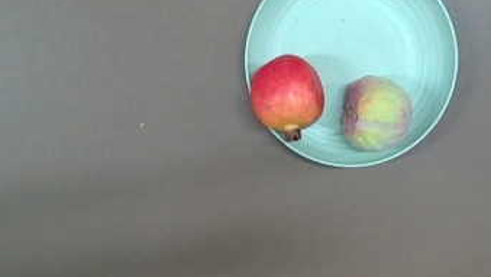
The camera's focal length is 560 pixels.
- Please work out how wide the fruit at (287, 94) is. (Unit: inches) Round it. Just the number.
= 3
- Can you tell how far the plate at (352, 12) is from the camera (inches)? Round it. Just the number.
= 24
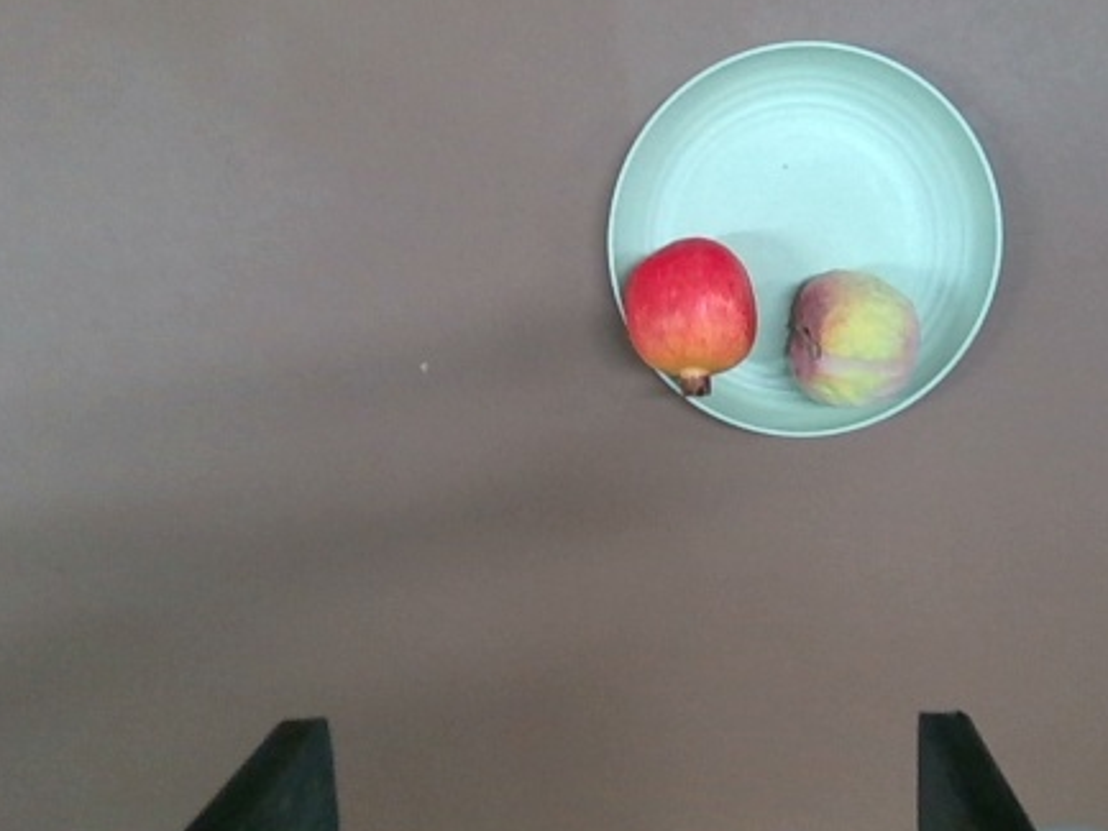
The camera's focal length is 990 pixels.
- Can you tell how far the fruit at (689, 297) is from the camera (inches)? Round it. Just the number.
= 21
